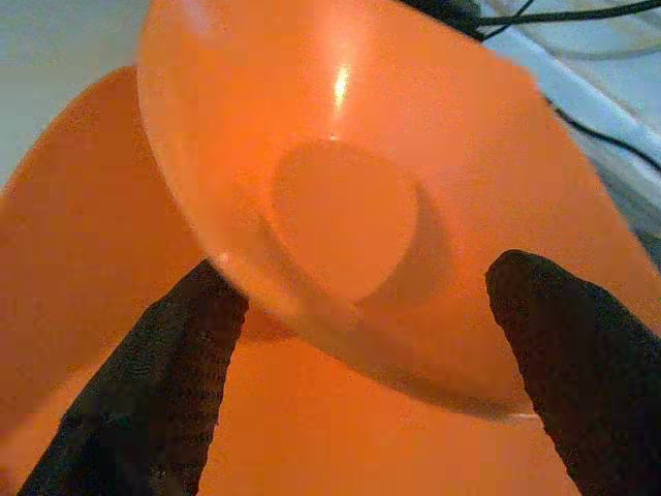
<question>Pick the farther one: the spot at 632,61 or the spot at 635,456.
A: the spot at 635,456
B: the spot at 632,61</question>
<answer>B</answer>
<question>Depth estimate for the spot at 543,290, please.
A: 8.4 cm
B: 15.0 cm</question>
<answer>A</answer>
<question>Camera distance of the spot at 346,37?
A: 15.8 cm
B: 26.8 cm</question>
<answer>A</answer>
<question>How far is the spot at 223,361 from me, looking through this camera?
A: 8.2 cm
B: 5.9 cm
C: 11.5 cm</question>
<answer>A</answer>
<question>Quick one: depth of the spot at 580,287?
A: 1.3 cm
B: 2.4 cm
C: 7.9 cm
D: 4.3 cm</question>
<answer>C</answer>
